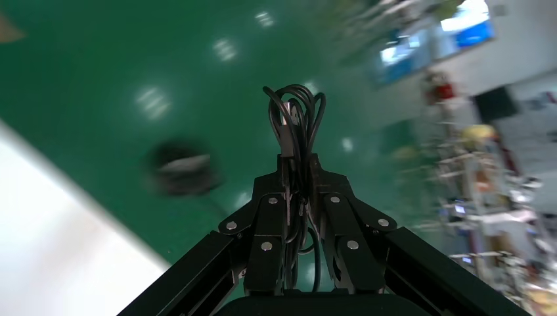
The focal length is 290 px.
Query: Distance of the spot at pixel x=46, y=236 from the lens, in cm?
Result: 34 centimeters
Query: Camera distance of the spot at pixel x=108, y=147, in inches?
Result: 17 inches
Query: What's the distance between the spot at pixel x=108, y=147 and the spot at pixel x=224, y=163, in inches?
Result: 8 inches
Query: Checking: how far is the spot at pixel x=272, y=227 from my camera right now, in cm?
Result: 10 centimeters
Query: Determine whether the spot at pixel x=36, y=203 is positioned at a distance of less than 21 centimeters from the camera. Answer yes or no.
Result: no
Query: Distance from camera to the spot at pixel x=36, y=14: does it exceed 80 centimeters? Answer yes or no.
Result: no
